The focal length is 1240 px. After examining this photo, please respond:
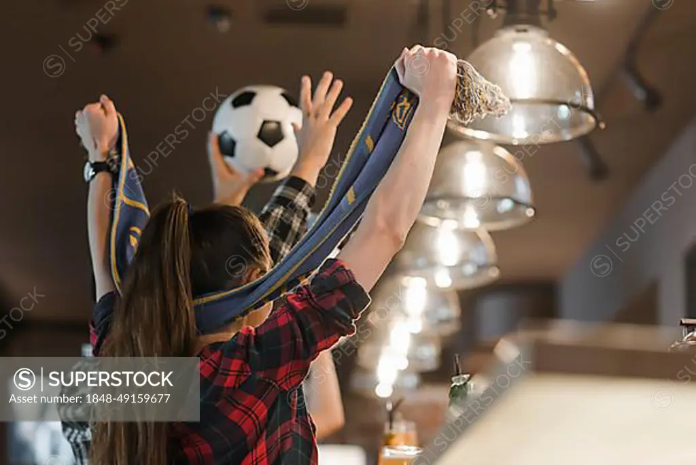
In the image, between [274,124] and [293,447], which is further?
[274,124]

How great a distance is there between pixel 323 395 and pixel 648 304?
24.2 ft

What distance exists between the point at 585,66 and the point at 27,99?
318 centimetres

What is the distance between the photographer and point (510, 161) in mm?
4660

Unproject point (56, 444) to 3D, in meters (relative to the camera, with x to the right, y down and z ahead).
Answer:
(-3.38, 2.46, 14.34)

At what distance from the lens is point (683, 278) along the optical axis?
8.42 meters

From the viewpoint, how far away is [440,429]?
1.70 meters

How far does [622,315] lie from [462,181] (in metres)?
6.13

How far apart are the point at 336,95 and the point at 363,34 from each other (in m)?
3.23

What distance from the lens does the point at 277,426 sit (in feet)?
7.34

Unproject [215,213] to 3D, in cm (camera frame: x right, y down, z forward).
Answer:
(-27, -4, 249)

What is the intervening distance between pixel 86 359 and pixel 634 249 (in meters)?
7.87

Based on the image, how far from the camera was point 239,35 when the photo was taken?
20.7ft

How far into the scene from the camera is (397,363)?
388 inches

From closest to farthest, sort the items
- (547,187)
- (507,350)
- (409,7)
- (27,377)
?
(507,350) → (27,377) → (409,7) → (547,187)

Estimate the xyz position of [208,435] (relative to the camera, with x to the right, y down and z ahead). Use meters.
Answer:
(-0.25, 0.37, 2.24)

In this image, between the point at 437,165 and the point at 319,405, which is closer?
the point at 319,405

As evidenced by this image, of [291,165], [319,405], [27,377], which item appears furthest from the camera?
[291,165]

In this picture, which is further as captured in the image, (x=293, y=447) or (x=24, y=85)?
(x=24, y=85)

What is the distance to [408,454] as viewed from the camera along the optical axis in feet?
9.53

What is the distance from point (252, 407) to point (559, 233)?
29.4 ft

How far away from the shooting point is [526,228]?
10688 millimetres

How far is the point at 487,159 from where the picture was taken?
15.0 ft
